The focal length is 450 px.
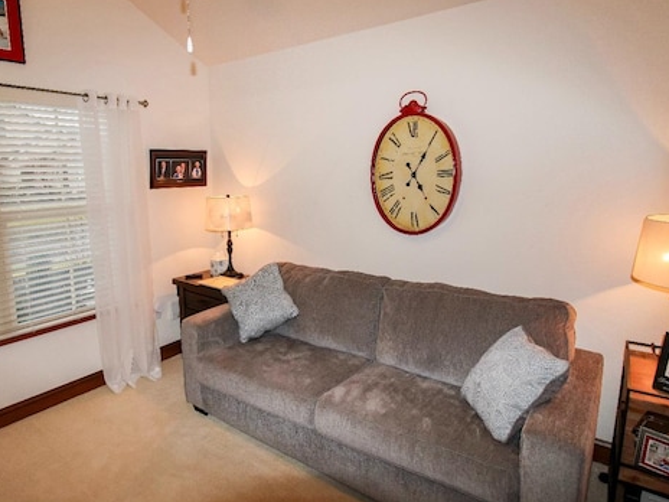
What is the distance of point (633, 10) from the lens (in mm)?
2114

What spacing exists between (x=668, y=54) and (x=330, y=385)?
7.06 feet

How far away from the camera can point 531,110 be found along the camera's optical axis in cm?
242

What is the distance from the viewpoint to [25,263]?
2.65 meters

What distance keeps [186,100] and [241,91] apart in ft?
1.53

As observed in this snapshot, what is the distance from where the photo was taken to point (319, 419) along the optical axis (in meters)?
2.11

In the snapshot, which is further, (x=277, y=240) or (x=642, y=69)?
(x=277, y=240)

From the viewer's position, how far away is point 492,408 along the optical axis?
6.19 ft

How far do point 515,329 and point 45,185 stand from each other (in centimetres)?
284

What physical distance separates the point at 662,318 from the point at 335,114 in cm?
213

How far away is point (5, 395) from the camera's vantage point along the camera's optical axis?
2618 mm

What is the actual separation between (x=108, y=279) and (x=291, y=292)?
128cm

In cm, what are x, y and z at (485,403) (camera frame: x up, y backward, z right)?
(-63, -194, 61)

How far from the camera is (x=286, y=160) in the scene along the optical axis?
338cm

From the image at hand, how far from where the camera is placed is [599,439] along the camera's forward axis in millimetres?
2530

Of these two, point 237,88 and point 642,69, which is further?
point 237,88

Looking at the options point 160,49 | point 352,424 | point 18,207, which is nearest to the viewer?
point 352,424

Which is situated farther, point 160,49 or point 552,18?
point 160,49

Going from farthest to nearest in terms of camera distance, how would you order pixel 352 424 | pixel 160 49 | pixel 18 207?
pixel 160 49 → pixel 18 207 → pixel 352 424

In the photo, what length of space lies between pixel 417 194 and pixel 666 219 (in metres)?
1.19

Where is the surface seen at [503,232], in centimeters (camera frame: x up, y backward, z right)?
(10, -258, 93)

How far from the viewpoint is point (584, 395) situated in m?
1.90

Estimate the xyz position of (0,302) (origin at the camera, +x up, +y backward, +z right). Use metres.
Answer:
(-0.31, -2.55, -2.04)
